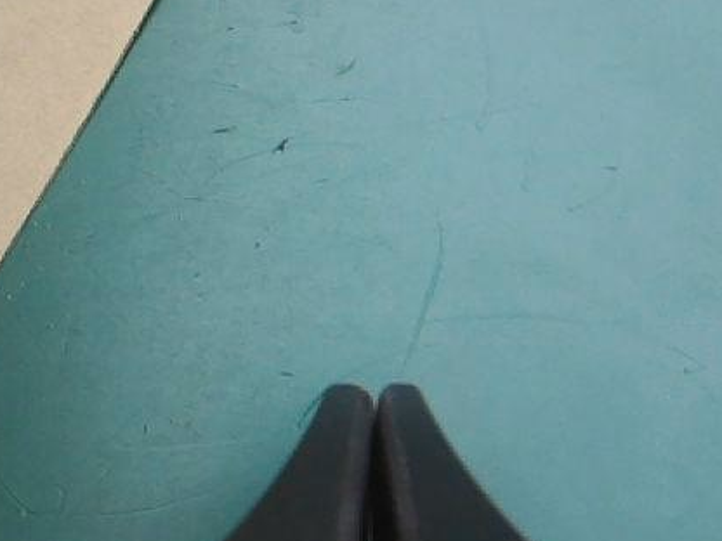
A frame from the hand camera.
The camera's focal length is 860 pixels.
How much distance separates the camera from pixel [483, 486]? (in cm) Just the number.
24.1
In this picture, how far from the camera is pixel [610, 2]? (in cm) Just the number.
27.5
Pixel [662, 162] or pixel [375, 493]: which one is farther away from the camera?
pixel [662, 162]
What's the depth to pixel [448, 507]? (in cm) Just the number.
8.8
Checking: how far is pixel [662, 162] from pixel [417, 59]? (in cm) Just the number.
8.2
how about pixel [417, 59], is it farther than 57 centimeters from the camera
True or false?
false
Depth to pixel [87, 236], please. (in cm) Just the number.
24.9
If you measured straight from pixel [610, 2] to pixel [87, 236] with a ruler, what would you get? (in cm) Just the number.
18.0
